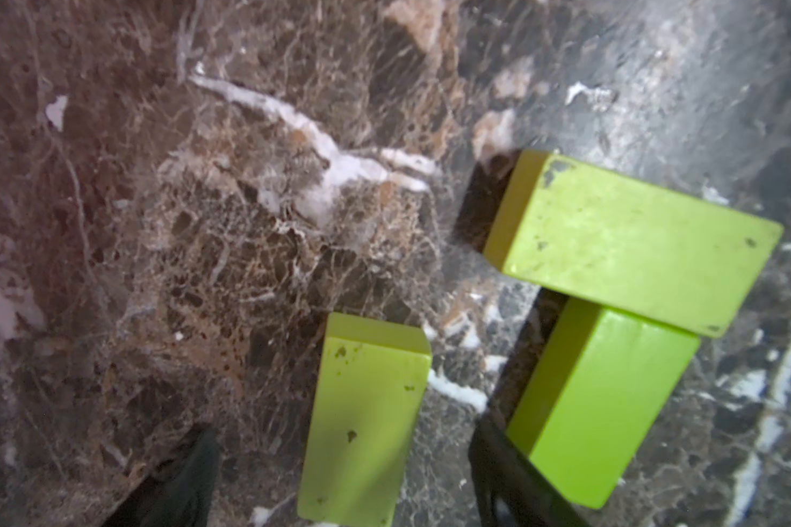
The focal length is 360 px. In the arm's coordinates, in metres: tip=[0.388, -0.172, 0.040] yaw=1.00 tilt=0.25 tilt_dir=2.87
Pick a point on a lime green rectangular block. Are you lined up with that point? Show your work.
Lime green rectangular block: pixel (364, 420)
Spot straight below the gripper: (345, 417)
Offset right in the picture: about 0.006 m
Offset up in the picture: about -0.001 m
Picture right, in the arm's axes = (cos(yaw), sin(yaw)) = (cos(1.00), sin(1.00)) = (0.540, 0.841)
Picture up, in the arm's axes = (-sin(yaw), cos(yaw)) = (-0.841, 0.540)
Move = offset right * picture right + offset up * picture up = 0.006 * (0.540, 0.841) + (-0.001) * (-0.841, 0.540) = (0.004, 0.005) m
Target = tip + move = (0.388, -0.172) + (0.004, 0.005) = (0.392, -0.167) m
Length of the move = sqrt(0.004^2 + 0.005^2) = 0.006 m
Lined up (within 0.02 m)? 0.006 < 0.02, so yes
